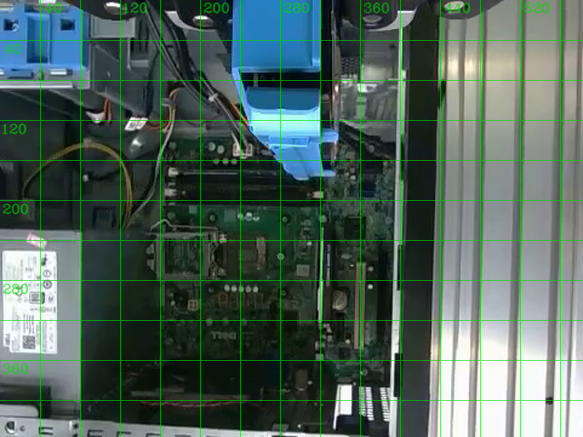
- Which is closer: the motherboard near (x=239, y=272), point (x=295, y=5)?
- Point (x=295, y=5)
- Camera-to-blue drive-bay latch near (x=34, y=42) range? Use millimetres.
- 367 mm
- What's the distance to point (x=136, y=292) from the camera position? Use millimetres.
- 460 mm
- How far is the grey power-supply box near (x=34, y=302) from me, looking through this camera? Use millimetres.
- 373 mm
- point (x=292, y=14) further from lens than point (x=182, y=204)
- No
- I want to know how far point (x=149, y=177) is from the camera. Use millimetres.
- 519 mm
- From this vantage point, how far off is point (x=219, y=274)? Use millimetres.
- 499 mm
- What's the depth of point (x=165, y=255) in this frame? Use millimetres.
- 493 mm
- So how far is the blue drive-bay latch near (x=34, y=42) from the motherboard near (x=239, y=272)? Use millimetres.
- 261 mm
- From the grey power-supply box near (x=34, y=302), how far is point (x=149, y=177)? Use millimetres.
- 186 mm
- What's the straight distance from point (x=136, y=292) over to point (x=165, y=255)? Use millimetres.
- 50 mm
